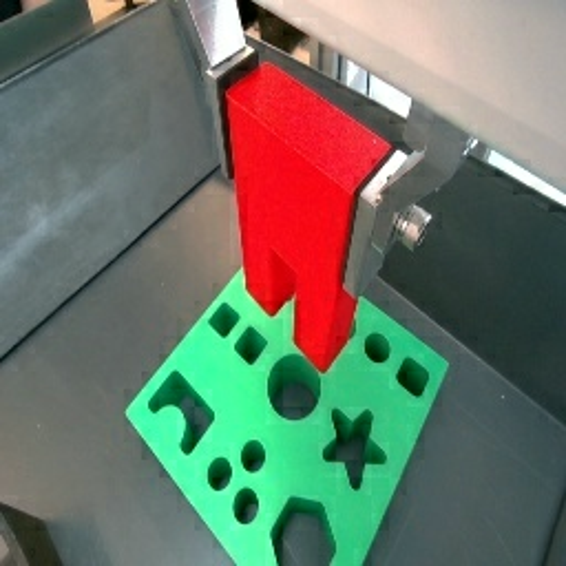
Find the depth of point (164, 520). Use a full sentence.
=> Measured from the camera, point (164, 520) is 336mm away.
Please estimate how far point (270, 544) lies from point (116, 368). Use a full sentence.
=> Point (270, 544) and point (116, 368) are 247mm apart.
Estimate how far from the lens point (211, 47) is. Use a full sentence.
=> The depth of point (211, 47) is 129mm.
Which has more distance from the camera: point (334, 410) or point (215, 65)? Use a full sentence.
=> Between point (215, 65) and point (334, 410), the object deeper in the scene is point (334, 410).
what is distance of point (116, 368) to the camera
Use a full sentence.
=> Point (116, 368) has a depth from the camera of 415mm.
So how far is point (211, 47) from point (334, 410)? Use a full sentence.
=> Between point (211, 47) and point (334, 410), the distance is 269mm.
